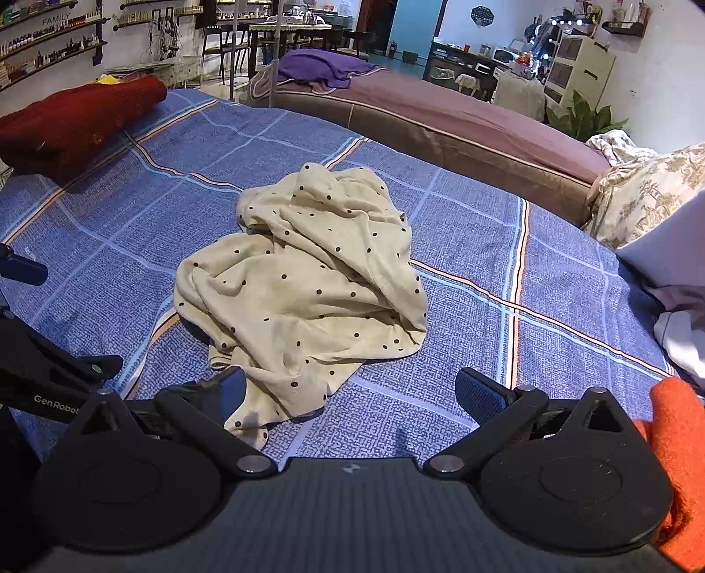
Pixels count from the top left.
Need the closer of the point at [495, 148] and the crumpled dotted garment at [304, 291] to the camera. The crumpled dotted garment at [304, 291]
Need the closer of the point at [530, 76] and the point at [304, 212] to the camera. The point at [304, 212]
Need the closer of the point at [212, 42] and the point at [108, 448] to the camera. The point at [108, 448]
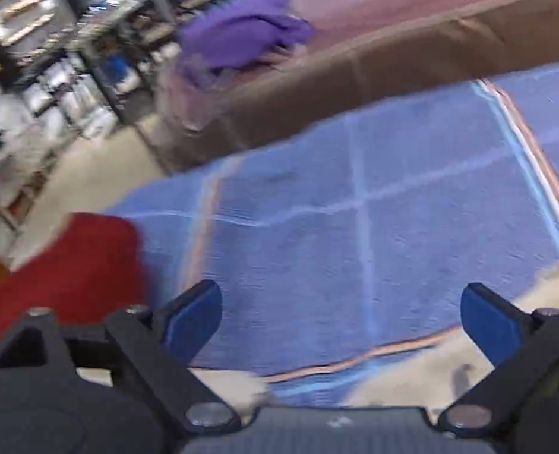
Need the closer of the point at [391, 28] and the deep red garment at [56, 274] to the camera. The deep red garment at [56, 274]
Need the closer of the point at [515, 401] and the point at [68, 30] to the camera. The point at [515, 401]
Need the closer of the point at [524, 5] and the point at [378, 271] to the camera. The point at [378, 271]
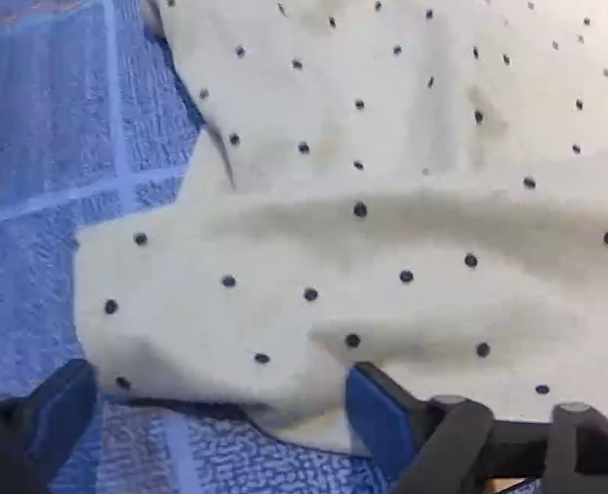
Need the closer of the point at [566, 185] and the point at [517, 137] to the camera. The point at [566, 185]
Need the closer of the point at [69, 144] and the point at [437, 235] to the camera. The point at [437, 235]
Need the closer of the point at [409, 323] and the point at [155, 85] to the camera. The point at [409, 323]
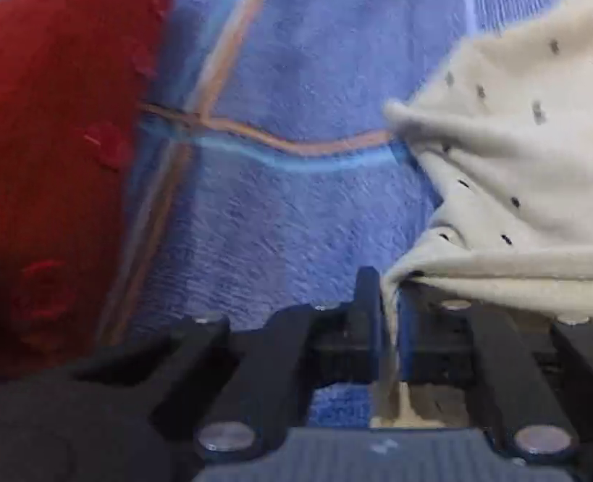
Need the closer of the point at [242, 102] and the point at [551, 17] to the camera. The point at [551, 17]
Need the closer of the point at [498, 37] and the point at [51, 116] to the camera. The point at [51, 116]
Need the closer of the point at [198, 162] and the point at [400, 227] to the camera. The point at [400, 227]
